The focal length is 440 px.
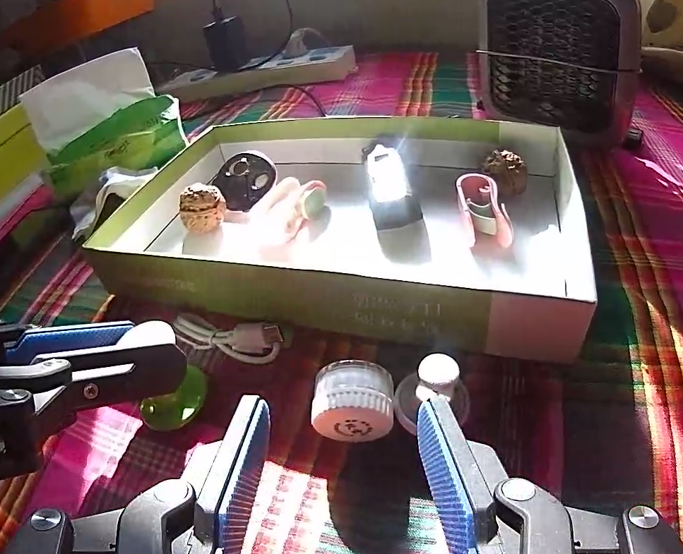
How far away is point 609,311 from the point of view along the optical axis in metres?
0.17

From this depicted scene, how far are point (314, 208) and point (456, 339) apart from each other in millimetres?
122

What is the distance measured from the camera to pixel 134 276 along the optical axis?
20.0cm

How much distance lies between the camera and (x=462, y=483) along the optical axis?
0.08 metres

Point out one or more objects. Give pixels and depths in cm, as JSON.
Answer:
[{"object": "ridged white cap", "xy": [352, 406], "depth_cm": 12.8}]

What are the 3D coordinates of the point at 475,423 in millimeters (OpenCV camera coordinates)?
(47, 51, 142)

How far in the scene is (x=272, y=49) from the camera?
60.5 cm

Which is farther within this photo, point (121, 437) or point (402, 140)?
point (402, 140)

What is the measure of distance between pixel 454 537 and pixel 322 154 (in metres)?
0.26

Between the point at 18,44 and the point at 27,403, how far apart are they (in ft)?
2.38

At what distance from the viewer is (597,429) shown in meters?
0.13

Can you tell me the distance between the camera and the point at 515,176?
219 millimetres

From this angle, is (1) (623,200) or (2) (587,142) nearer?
(1) (623,200)

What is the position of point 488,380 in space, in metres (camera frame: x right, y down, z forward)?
(0.055, 0.038, 0.153)

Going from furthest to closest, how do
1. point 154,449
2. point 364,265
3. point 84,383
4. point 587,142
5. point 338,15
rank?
point 338,15 → point 587,142 → point 364,265 → point 154,449 → point 84,383

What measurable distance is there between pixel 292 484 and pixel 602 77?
0.939 feet

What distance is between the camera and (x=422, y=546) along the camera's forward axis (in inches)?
4.46

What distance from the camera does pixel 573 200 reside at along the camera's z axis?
181 millimetres
